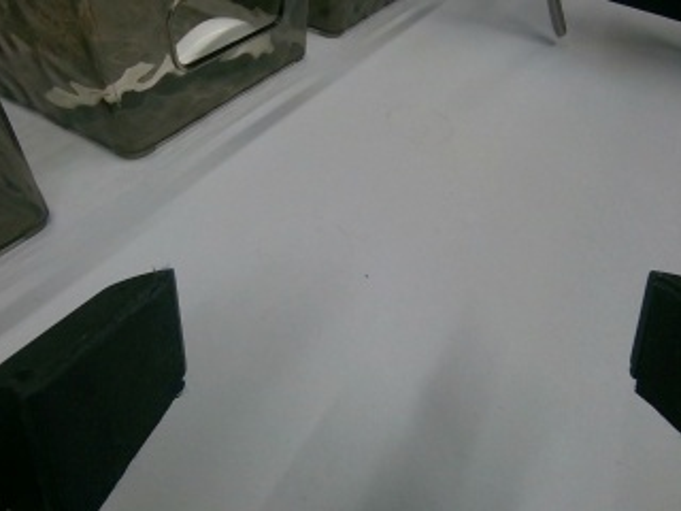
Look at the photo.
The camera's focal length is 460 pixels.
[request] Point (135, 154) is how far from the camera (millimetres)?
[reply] 217 millimetres or so.
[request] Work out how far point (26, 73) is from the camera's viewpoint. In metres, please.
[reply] That's 0.213 metres.
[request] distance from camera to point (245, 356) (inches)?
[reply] The camera is 6.2 inches from point (245, 356).
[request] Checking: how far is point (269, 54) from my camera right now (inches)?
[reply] I'd estimate 10.6 inches.
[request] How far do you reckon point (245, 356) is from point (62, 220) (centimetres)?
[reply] ~9.9 centimetres
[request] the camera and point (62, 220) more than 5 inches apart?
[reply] yep
